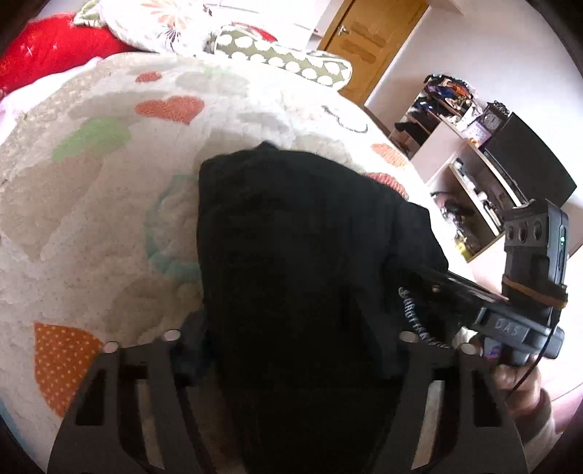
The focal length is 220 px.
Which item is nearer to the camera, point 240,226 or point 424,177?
point 240,226

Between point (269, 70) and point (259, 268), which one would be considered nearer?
point (259, 268)

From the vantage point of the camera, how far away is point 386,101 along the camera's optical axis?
90.94 inches

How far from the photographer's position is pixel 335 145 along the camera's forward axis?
0.944 feet

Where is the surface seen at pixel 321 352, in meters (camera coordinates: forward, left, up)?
(0.091, -0.015, -0.051)

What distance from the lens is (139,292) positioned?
10.1 centimetres

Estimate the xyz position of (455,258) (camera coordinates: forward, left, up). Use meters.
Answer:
(0.268, -0.250, -0.029)

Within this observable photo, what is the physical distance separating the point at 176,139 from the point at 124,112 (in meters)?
0.10

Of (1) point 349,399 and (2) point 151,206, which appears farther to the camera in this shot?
(2) point 151,206

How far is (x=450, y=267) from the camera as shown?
0.801ft

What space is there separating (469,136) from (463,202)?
0.58 metres

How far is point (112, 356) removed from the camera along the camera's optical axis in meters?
0.05

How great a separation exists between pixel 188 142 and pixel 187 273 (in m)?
0.14

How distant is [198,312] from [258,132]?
8.51 inches

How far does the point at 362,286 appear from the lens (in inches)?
4.76

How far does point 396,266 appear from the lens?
0.448 feet

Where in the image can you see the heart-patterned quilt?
[91, 204]

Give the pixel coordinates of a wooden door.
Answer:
(368, 40)

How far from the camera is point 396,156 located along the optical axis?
0.36m
